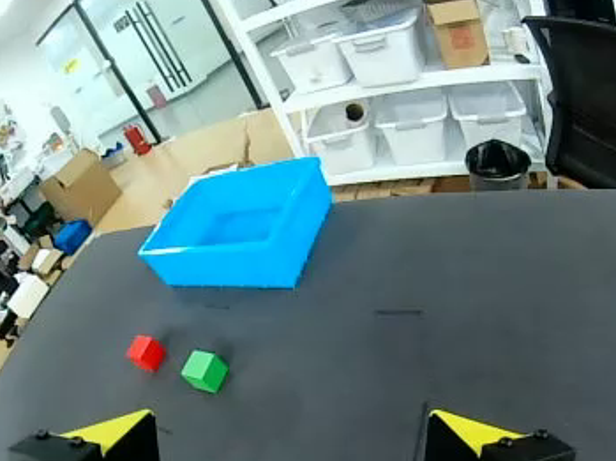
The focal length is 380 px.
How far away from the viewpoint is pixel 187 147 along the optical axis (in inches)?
131.49

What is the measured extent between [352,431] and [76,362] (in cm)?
44.1

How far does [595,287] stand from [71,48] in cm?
484.8

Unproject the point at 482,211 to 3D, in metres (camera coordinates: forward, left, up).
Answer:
(0.396, -0.199, 0.027)

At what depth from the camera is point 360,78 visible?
4.361 feet

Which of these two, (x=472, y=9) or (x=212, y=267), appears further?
(x=472, y=9)

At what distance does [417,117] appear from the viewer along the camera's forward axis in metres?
1.533

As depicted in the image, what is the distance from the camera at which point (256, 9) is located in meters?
2.856

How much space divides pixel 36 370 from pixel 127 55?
12.976 ft

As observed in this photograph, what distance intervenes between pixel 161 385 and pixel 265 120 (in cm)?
287.1

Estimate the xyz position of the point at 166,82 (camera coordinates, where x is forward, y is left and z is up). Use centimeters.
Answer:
(360.9, 149.0, 164.3)

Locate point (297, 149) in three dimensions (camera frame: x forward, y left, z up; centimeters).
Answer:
(172.9, 4.9, 38.3)

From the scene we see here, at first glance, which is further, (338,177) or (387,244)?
(338,177)

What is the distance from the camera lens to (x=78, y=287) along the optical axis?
0.644 m

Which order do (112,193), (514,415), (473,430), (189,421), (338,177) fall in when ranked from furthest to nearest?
(112,193) > (338,177) > (189,421) > (514,415) > (473,430)

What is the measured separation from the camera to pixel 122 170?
386.3 cm

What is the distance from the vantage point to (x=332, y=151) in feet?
5.437

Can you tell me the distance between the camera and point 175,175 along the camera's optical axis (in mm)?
2876

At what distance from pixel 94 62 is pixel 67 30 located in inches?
23.55

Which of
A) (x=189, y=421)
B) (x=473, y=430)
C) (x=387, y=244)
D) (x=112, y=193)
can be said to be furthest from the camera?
(x=112, y=193)

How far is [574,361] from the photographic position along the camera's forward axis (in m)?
0.225

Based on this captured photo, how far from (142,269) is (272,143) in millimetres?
2071

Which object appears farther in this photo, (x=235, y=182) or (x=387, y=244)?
(x=235, y=182)
